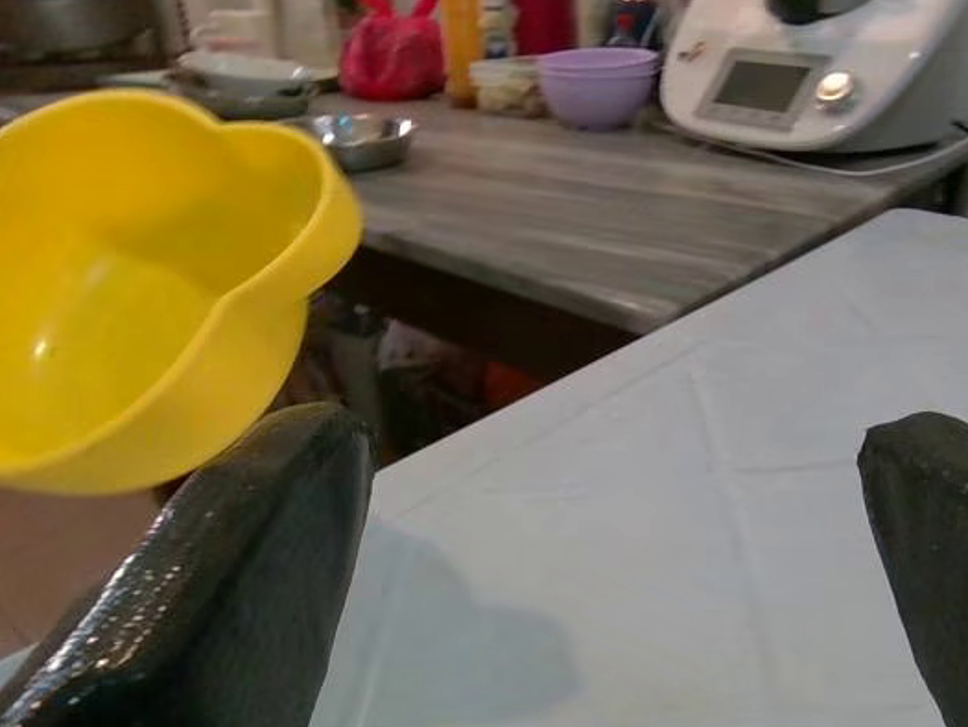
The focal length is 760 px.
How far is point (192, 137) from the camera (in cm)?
20.8
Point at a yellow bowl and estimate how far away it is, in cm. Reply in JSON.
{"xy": [168, 235], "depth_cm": 23.0}
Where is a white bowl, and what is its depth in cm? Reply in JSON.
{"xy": [242, 74], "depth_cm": 95.5}
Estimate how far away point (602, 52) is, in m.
0.951
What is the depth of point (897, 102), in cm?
70.8
